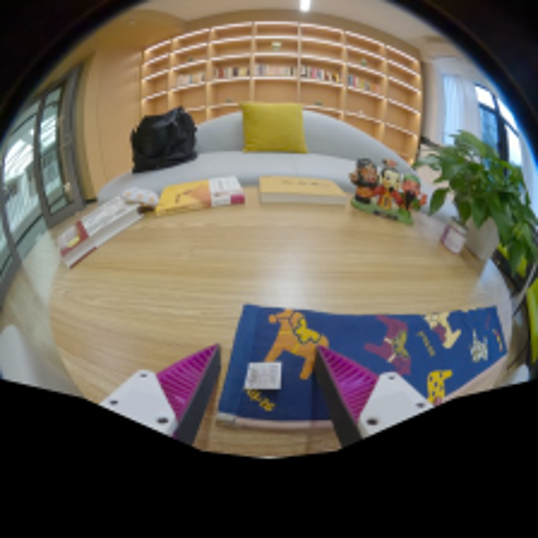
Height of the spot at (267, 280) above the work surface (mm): 0
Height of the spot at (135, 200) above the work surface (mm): 44
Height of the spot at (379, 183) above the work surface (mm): 70
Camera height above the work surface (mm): 197
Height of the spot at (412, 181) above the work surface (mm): 104
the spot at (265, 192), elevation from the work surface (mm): 25
